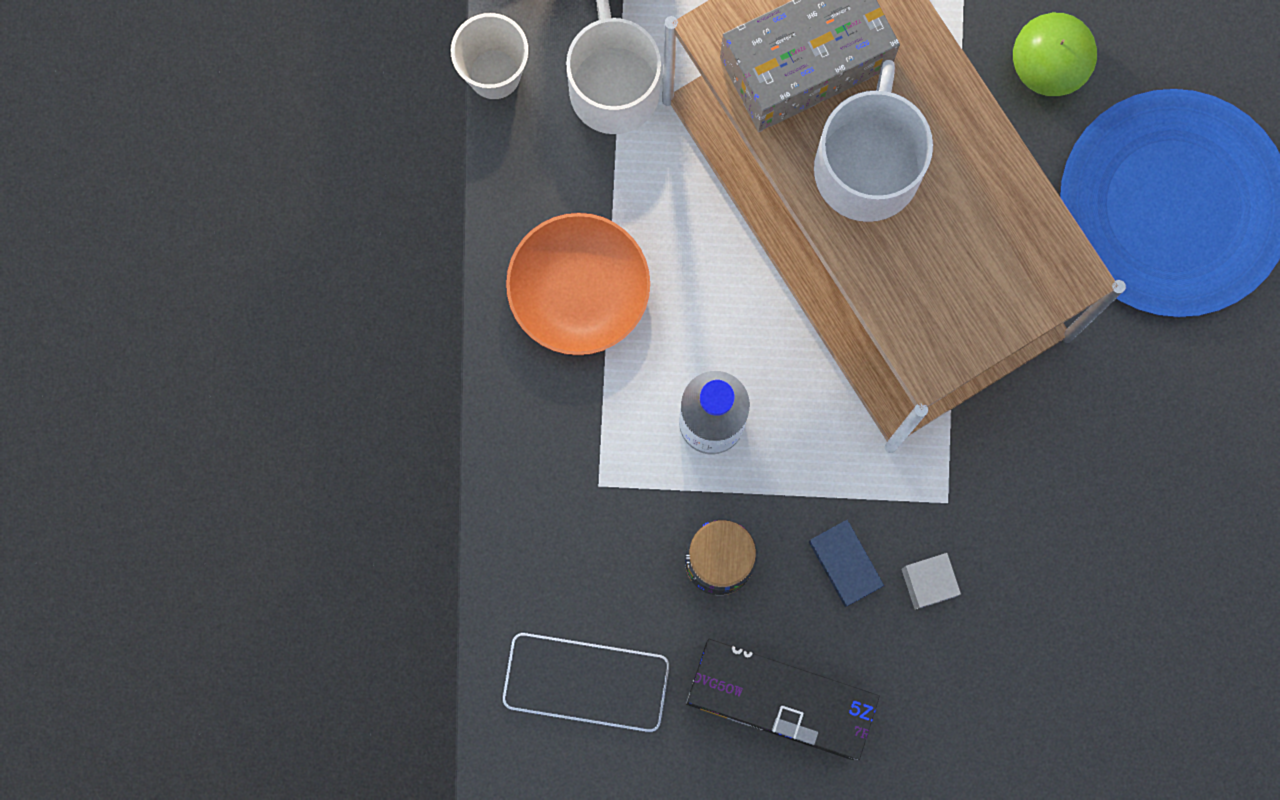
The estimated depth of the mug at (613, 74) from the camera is 236 cm.
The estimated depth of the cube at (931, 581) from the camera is 226 cm.
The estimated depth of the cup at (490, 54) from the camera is 236 cm.
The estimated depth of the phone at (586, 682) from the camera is 227 cm.
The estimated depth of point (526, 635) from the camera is 228 cm.
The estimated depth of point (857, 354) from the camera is 231 cm.
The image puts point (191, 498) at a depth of 297 cm.
